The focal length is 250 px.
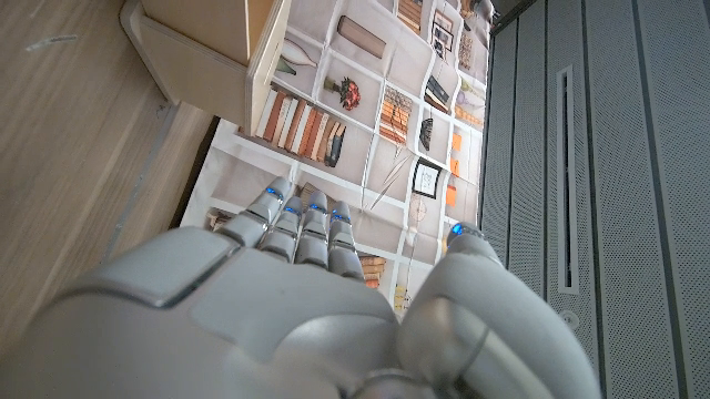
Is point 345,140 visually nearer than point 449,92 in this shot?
Yes

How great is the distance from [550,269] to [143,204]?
1.58 meters

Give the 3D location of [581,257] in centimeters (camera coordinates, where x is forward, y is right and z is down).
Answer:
(112.6, 106.0, 22.2)

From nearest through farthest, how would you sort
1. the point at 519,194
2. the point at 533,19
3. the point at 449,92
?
the point at 449,92 → the point at 519,194 → the point at 533,19

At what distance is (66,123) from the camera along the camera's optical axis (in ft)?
0.61

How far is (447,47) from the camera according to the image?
3.086 ft

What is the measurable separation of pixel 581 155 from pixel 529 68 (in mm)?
803

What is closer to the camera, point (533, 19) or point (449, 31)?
point (449, 31)

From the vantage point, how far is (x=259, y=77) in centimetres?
25.5

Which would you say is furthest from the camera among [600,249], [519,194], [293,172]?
[519,194]

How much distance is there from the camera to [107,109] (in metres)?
0.22

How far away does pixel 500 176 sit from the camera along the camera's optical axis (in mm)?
1639

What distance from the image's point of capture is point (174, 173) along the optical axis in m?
0.44

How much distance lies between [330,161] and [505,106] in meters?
1.72

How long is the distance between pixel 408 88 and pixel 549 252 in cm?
108.8

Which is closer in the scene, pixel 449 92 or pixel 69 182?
pixel 69 182

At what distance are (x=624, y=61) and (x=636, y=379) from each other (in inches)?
52.25

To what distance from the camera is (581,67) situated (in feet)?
4.59

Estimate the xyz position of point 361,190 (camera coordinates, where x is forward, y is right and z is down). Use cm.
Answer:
(69.3, 3.1, -4.0)

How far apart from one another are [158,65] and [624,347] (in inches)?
61.11

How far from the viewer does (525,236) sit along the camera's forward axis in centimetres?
137.6

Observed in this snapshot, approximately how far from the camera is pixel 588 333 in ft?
3.38

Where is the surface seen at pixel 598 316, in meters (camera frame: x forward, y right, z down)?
(1.018, 1.027, 0.425)
